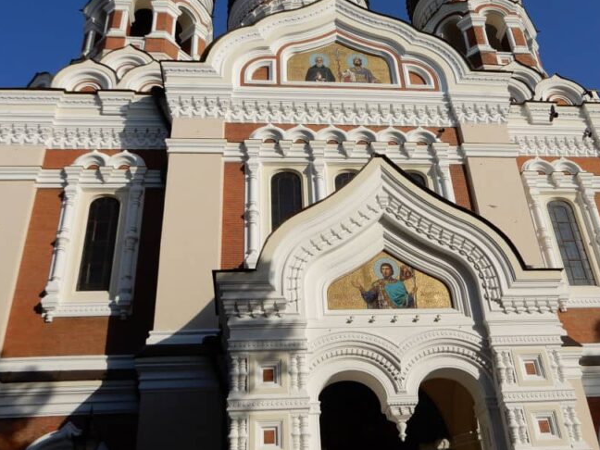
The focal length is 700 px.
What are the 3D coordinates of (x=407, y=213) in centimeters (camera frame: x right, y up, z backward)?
(129, 14, -824)

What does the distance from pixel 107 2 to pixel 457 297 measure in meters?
11.7

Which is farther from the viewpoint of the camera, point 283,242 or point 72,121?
point 72,121

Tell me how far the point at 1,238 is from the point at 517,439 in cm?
746

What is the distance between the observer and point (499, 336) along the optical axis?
760 centimetres

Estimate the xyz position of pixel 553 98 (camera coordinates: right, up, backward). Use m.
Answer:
(5.09, 2.54, -13.62)

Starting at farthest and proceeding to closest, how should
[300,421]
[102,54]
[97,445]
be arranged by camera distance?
[102,54], [97,445], [300,421]

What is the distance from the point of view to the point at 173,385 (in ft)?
28.4

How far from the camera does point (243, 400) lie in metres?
7.07

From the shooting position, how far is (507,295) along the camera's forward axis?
7.77 m

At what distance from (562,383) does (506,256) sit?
4.96 feet

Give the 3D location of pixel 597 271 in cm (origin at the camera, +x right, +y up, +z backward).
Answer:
(463, -73, -1064)

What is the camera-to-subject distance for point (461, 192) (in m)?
10.7

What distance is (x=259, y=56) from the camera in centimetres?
1187

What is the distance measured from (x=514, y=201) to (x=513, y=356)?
3.56 metres

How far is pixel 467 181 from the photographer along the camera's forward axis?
35.3ft

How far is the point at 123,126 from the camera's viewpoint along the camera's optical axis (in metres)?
11.4

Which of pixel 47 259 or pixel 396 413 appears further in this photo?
pixel 47 259

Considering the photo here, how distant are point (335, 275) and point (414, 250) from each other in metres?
0.99

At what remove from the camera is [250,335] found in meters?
7.38

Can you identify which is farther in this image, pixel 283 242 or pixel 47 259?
pixel 47 259

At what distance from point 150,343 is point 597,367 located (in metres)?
6.04

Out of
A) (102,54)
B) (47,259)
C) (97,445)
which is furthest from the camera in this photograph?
(102,54)
